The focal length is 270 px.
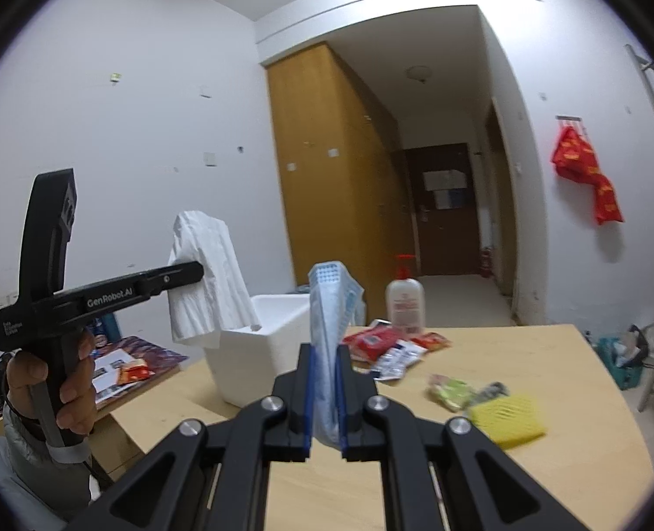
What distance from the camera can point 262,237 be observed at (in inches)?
72.88

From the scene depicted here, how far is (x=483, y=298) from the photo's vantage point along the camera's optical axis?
2.737 meters

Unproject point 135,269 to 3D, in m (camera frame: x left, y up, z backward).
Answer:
(0.889, -0.003, -1.016)

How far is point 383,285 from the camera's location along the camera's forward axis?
233.5 centimetres

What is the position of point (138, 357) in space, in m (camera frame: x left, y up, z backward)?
(0.598, -0.280, -0.655)

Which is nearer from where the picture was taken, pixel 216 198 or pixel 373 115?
pixel 216 198

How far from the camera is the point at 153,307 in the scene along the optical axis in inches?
42.65

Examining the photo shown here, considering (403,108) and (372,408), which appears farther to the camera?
(403,108)

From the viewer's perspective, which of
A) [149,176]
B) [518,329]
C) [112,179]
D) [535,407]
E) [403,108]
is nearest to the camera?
[535,407]

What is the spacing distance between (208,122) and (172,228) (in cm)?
74.3

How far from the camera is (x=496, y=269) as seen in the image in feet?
9.962

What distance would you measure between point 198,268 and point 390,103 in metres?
3.787

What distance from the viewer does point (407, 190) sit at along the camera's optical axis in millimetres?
3867

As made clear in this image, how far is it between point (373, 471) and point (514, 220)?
2.980 metres

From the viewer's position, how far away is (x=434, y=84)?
2.468m

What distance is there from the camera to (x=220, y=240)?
0.813 feet

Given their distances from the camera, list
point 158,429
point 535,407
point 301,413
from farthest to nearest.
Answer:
point 158,429, point 535,407, point 301,413

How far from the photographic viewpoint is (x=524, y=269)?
68.25 inches

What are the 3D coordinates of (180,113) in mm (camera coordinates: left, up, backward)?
(844, 910, -1212)

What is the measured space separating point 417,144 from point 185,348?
410.1cm

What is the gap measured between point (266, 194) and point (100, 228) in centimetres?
123.4

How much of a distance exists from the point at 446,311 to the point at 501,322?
0.642 m

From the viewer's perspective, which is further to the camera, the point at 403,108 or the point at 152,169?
the point at 403,108
